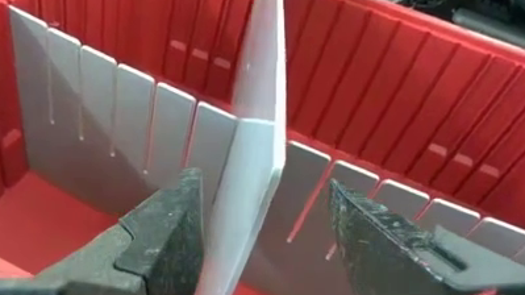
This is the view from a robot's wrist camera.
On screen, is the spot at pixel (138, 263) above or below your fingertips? below
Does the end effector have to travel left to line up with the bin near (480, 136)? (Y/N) N
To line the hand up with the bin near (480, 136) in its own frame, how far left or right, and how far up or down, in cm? right: 23.8 centimetres / down: 10.6 centimetres
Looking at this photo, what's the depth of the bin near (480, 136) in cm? 41.0 centimetres
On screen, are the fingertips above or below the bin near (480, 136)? below
